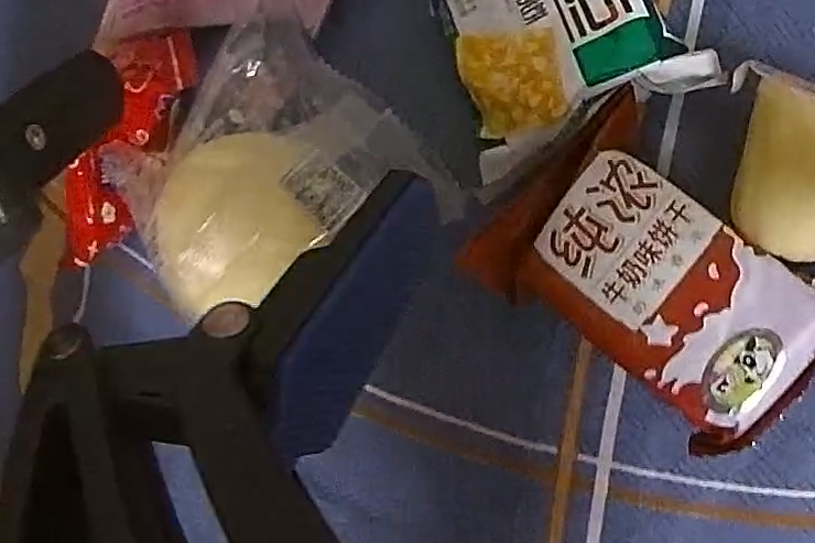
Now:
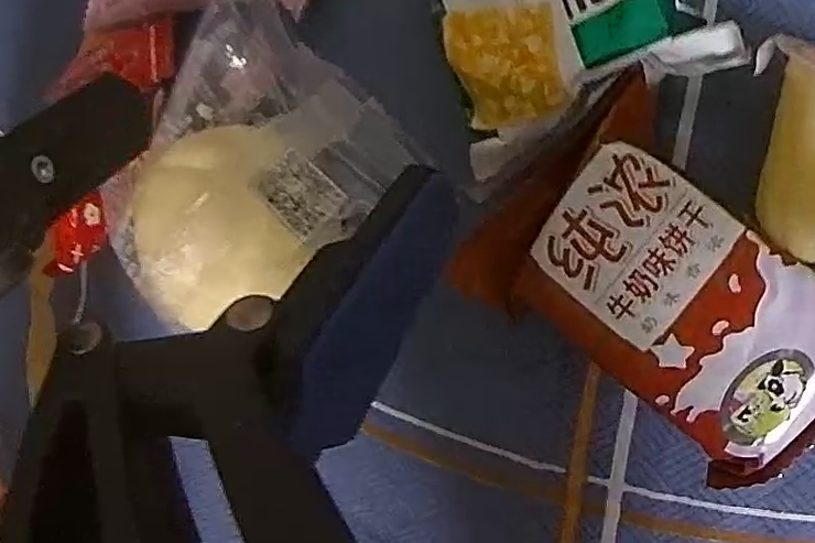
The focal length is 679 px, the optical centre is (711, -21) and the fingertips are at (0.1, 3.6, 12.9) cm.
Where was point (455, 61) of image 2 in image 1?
[467, 77]
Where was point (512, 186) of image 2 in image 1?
[518, 188]
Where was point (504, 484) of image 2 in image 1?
[497, 462]
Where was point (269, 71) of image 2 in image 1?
[292, 82]
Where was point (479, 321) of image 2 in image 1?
[483, 306]
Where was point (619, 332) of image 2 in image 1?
[612, 313]
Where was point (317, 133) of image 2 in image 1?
[338, 139]
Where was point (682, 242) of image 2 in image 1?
[667, 235]
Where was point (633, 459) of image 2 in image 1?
[621, 436]
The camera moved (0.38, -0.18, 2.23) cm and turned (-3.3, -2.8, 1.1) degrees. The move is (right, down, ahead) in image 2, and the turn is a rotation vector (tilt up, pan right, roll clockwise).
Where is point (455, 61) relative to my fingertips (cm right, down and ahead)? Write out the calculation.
Same point in image 1: (467, 77)
Lens distortion: small
Corrected for the turn = (467, 77) rotated by (3.3, 2.8, -1.1) degrees = (507, 40)
Parallax in x = 507 - 455 = 52 px
Pixels from centre = 507 - 711 = -204 px
Depth = (focal length * move right - pixels from centre * move ahead) / parallax = (679 * 0.38 - (-204) * 2.23) / 52 = (258.02 - (-454.92)) / 52 = 712.94 / 52 = 13.7 cm
Right of the camera: about -5.5 cm
Down from the camera: about 1.8 cm
Offset = (right, down, depth) - fingertips = (-5.5, 1.8, 13.7) - (0.1, 3.6, 12.9) = (-5.6, -1.8, 0.8) cm
Between the fingers? no
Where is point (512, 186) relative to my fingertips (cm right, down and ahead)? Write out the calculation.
Same point in image 1: (518, 188)
Lens distortion: large, but it has little effect on this depth
Corrected for the turn = (518, 188) rotated by (3.3, 2.8, -1.1) degrees = (560, 147)
Parallax in x = 560 - 512 = 48 px
Pixels from centre = 560 - 711 = -151 px
Depth = (focal length * move right - pixels from centre * move ahead) / parallax = (679 * 0.38 - (-151) * 2.23) / 48 = (258.02 - (-336.73)) / 48 = 594.75 / 48 = 12.4 cm
Right of the camera: about -3.9 cm
Down from the camera: about 4.0 cm
Offset = (right, down, depth) - fingertips = (-3.9, 4.0, 12.4) - (0.1, 3.6, 12.9) = (-4.0, 0.4, -0.5) cm
Between the fingers? maybe
